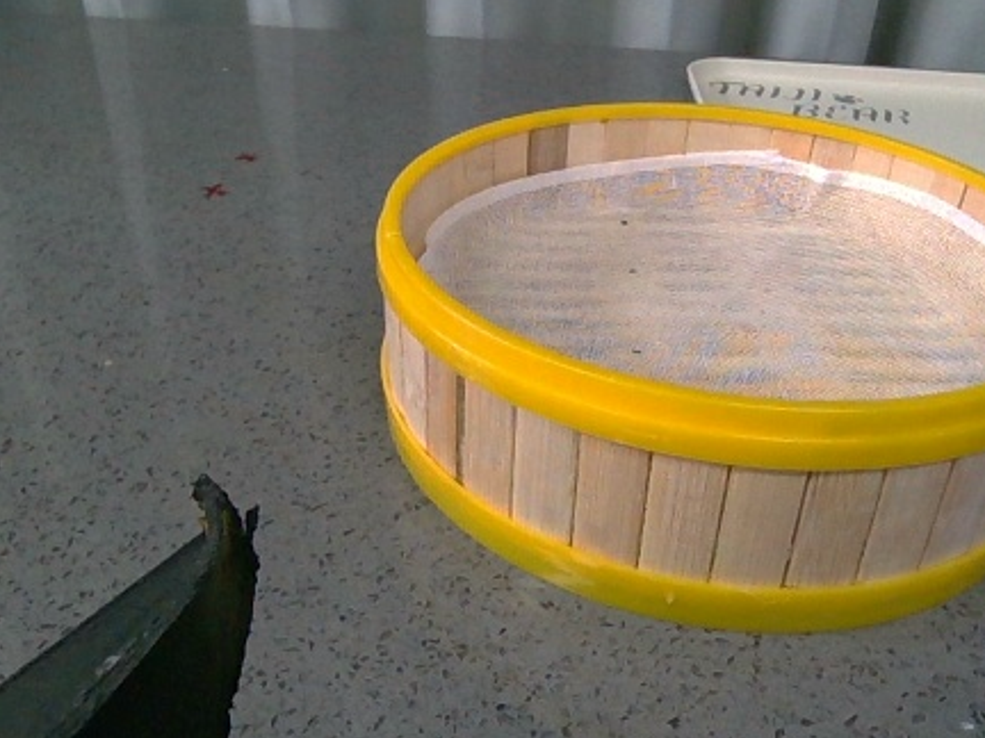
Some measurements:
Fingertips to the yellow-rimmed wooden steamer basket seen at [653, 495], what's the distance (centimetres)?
11.1 centimetres
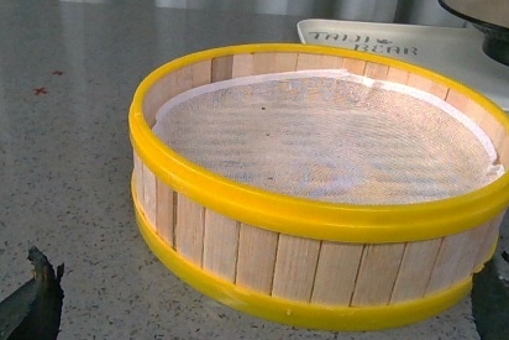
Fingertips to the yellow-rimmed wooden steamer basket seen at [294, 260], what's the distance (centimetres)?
11.1 centimetres
